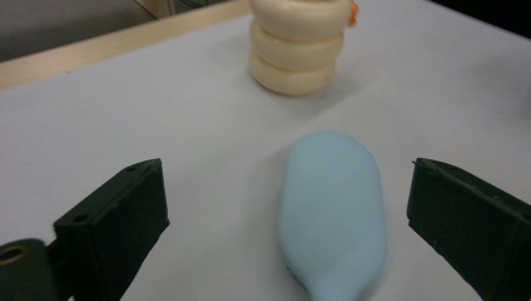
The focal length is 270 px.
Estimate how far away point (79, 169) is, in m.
0.231
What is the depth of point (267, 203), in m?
0.227
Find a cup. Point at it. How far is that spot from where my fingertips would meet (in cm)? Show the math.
Where the fingertips would meet: at (288, 168), depth ≈ 11.4 cm
Cup: at (296, 50), depth ≈ 26.4 cm
Forward = object depth − fingertip depth = 26.4 − 11.4 = 15.0 cm
Right of the fingertips ≈ 2.0 cm
Down from the fingertips ≈ -10.5 cm
Distance = √(forward² + right² + down²) = √(15.0² + 2.0² + (-10.5)²) = 18.4 cm
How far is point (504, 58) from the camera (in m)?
0.402
